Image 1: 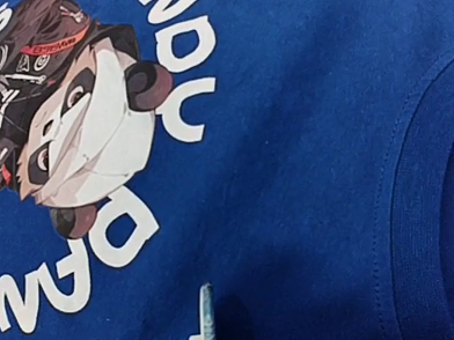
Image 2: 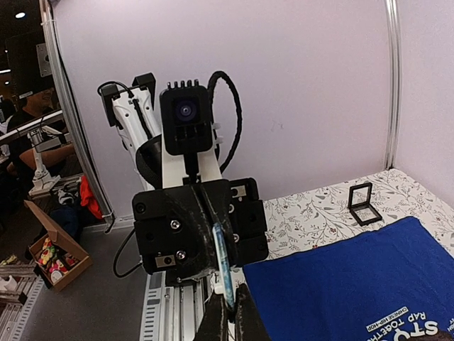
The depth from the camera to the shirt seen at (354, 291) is 38 cm.
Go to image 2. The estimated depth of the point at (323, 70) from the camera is 63 cm.
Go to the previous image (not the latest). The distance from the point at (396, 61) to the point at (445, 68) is 2 cm.
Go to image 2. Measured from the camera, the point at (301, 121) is 69 cm away.
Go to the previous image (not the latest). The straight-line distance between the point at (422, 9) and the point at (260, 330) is 13 cm.
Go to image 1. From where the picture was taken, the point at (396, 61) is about 13 cm away.
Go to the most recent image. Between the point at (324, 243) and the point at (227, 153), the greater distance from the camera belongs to the point at (227, 153).
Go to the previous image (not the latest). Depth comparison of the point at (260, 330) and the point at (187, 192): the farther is the point at (187, 192).
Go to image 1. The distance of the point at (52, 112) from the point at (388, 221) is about 15 cm.
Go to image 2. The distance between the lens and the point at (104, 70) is 55 cm.
